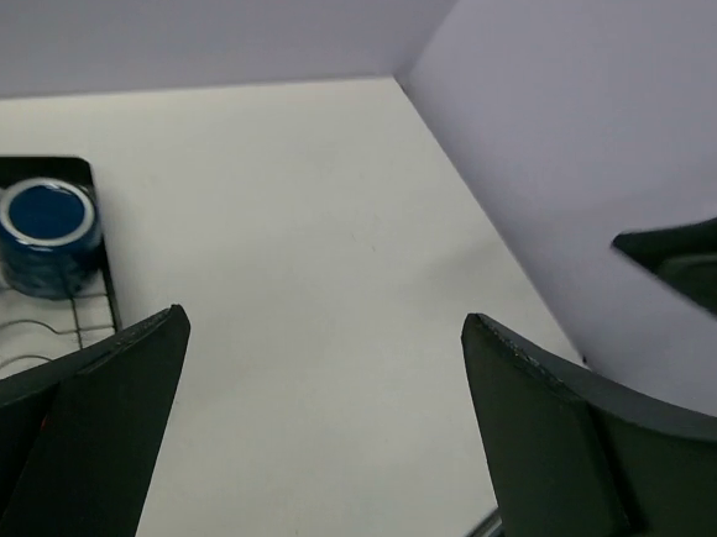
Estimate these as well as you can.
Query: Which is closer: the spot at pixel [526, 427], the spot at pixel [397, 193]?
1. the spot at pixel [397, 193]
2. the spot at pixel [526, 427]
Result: 2. the spot at pixel [526, 427]
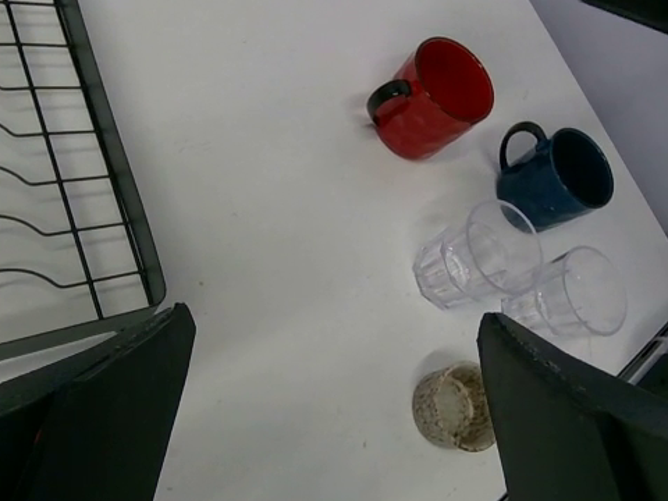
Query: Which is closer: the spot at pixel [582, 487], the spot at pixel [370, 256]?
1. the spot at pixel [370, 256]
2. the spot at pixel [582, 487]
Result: 2. the spot at pixel [582, 487]
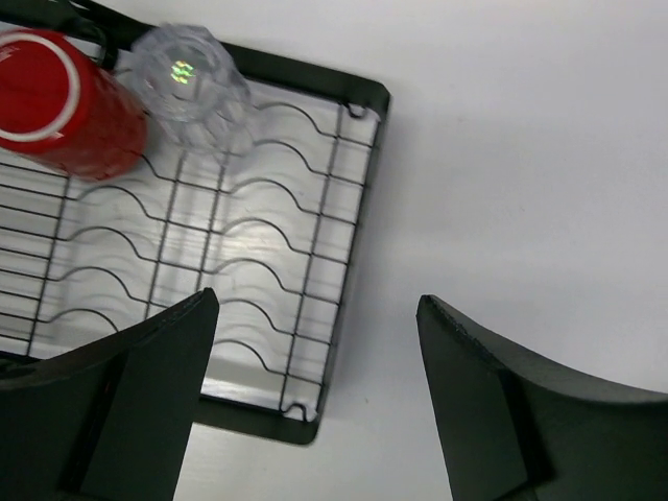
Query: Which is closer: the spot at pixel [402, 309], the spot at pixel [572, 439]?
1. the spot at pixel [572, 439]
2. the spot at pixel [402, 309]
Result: 1. the spot at pixel [572, 439]
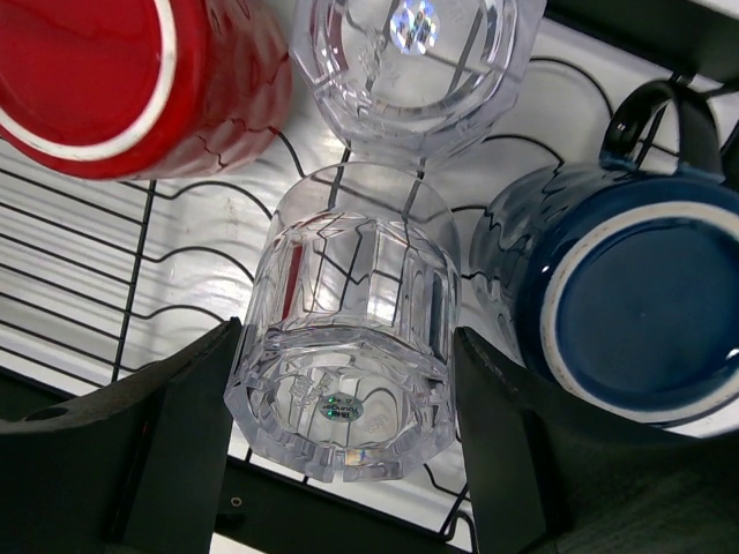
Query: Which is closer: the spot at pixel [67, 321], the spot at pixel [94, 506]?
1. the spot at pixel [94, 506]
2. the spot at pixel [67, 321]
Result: 1. the spot at pixel [94, 506]
